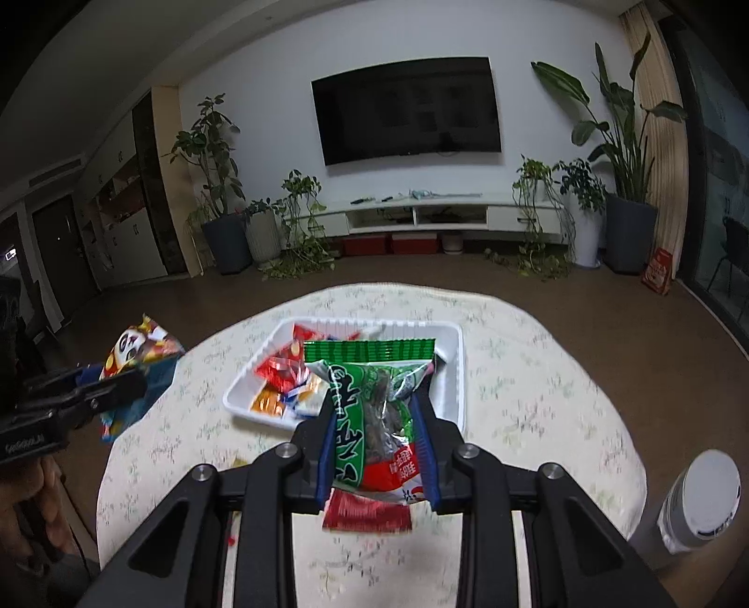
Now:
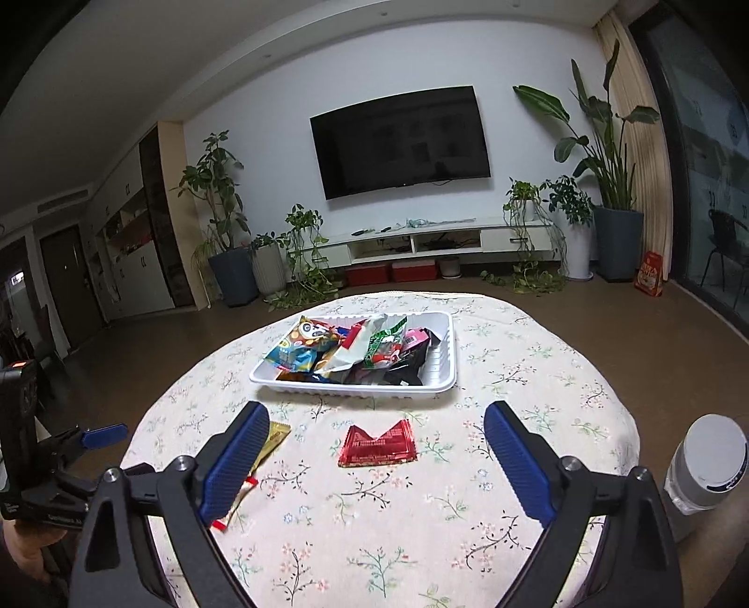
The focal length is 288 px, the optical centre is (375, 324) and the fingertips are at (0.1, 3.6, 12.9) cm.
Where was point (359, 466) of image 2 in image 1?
[345, 532]
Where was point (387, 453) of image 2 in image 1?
[378, 523]
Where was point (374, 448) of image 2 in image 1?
[363, 518]
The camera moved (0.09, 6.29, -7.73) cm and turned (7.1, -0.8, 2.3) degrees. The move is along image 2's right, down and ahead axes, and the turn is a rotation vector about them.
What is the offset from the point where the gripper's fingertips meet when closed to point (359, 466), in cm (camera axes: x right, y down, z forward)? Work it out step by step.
In image 1: (345, 532)
Lens distortion: too large to triangulate
Depth ≈ 25.0 cm
Right of the camera ≈ -1.6 cm
Down from the camera ≈ 13.5 cm
Offset = (right, down, depth) - fingertips = (-1.6, 13.5, 25.0) - (0.1, 3.6, 12.9) = (-1.7, 9.9, 12.1) cm
Between the fingers? no
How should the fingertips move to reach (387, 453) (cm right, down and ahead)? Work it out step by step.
In image 1: (378, 523)
Lens distortion: too large to triangulate
Depth ≈ 24.6 cm
Right of the camera ≈ 1.1 cm
Down from the camera ≈ 11.8 cm
Offset = (right, down, depth) - fingertips = (1.1, 11.8, 24.6) - (0.1, 3.6, 12.9) = (1.0, 8.2, 11.7) cm
Between the fingers? no
